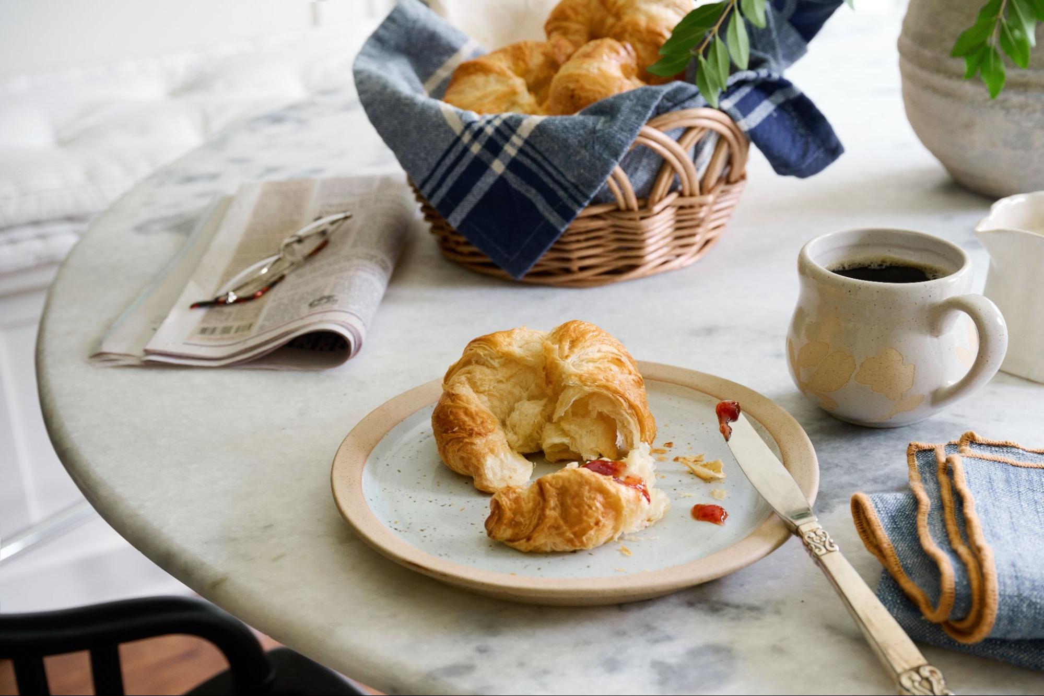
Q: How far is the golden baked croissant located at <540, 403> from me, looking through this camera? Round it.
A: 78 centimetres
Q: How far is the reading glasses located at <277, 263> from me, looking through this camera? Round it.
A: 101 centimetres
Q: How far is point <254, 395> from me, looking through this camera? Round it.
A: 87 centimetres
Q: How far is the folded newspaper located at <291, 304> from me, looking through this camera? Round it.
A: 95 centimetres
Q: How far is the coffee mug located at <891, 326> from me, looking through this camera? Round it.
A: 76 centimetres
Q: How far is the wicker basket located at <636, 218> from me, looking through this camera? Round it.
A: 95 centimetres
